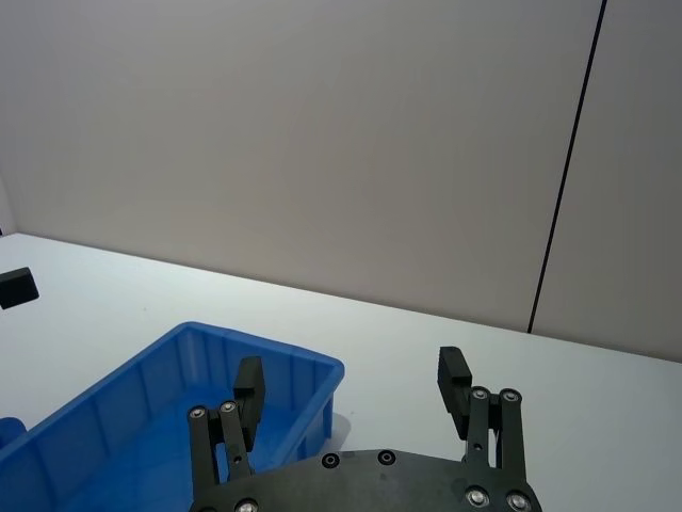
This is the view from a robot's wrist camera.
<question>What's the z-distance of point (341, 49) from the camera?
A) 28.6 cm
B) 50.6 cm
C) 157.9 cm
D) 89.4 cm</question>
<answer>B</answer>
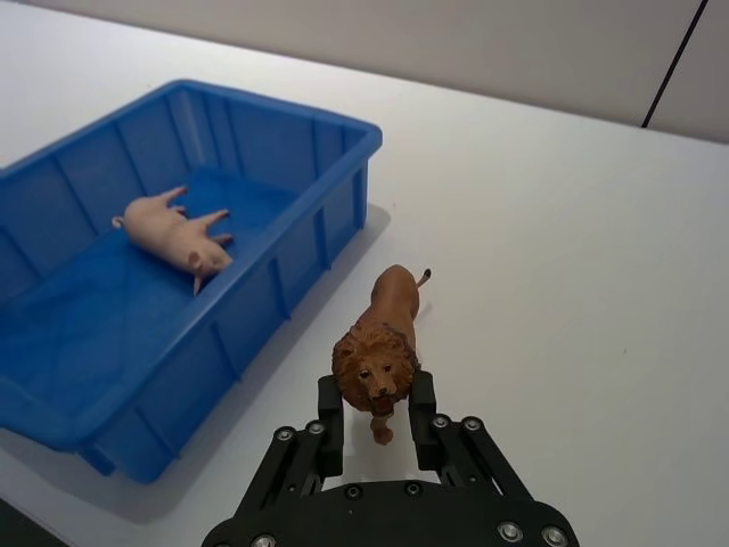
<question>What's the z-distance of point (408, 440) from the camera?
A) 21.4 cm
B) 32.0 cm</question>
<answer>A</answer>
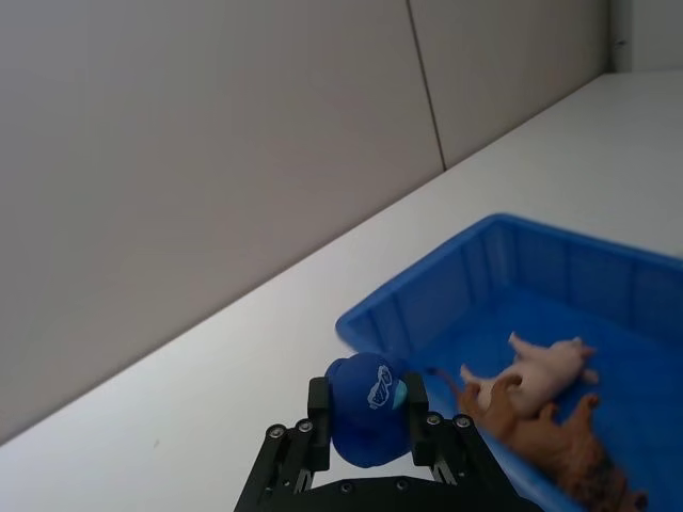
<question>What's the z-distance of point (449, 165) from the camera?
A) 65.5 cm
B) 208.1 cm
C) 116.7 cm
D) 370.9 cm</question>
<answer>A</answer>
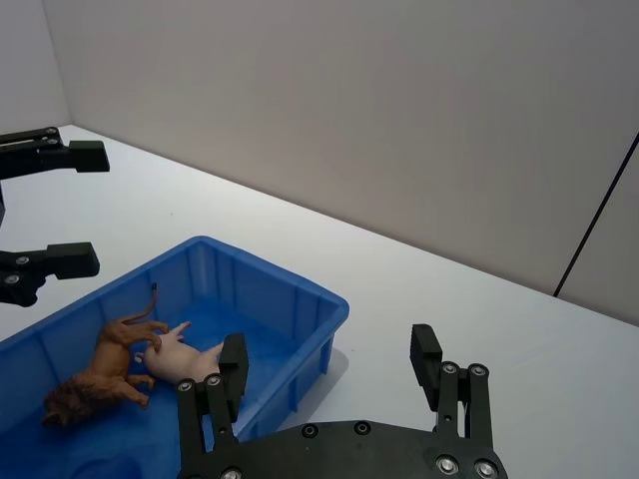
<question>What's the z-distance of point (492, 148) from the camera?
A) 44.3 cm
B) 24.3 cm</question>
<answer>A</answer>
